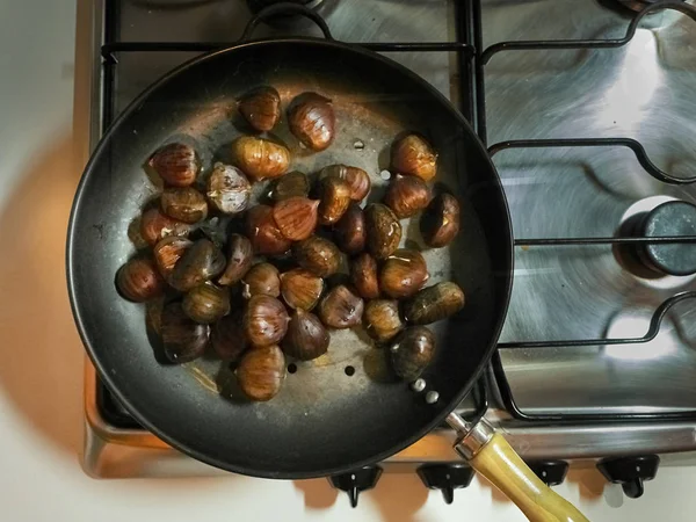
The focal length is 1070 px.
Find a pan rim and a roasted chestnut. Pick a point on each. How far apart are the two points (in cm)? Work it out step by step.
Pan rim: at (171, 437), depth: about 68.4 cm
Roasted chestnut: at (434, 303), depth: about 72.8 cm
Offset in the image plane: about 19.1 cm
Depth offset = 72.8 - 68.4 = 4.4 cm
Straight-line distance = sqrt(offset in the image plane^2 + depth offset^2) = sqrt(19.1^2 + 4.4^2) = 19.6 cm
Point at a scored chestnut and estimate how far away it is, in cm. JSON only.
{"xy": [312, 121], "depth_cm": 73.3}
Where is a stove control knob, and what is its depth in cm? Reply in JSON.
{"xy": [630, 472], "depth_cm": 70.3}
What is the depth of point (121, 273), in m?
0.725
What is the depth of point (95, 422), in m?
0.695
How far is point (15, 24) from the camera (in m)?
0.743
